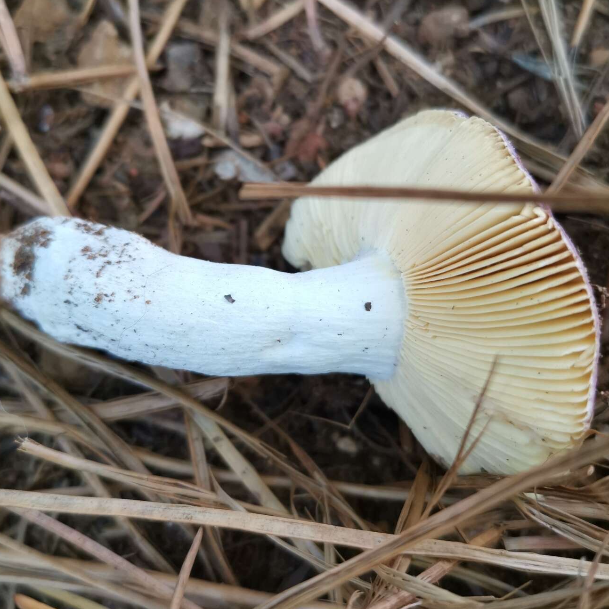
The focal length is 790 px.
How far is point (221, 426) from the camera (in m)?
0.124
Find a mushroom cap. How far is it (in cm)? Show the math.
Location: (465, 294)
Edge pixels: (381, 132), (549, 456)
Span in the image = √((549 - 381)² + (456 - 132)²) = 365 px
Physical span ≈ 4.5 cm
Distance = focal length · physical span / span in the image = 790 · 4.5 / 365 = 9.7 cm
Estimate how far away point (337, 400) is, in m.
0.128
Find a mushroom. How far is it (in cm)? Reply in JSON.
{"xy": [361, 299], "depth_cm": 10.6}
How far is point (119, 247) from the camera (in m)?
0.110
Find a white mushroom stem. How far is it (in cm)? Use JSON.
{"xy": [202, 305], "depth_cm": 10.7}
